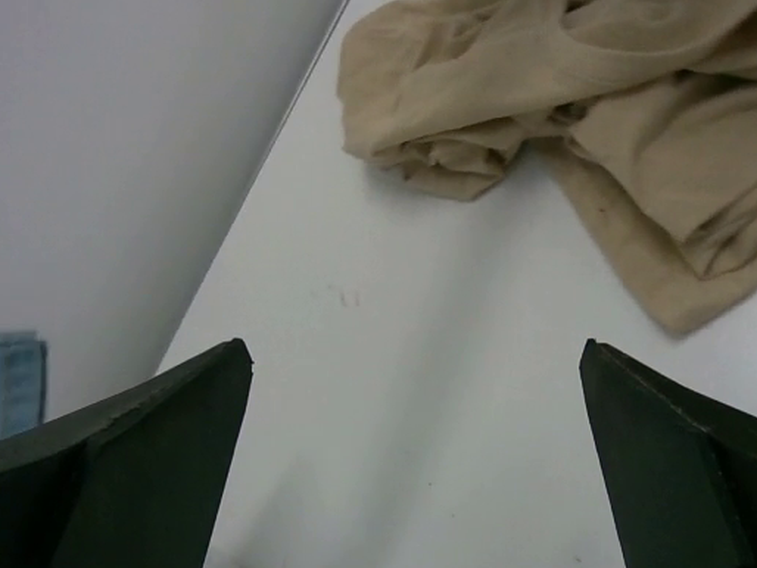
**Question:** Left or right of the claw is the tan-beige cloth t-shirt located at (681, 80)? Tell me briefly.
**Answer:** Right.

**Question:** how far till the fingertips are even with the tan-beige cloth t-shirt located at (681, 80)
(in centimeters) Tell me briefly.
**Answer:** 20.6 cm or so.

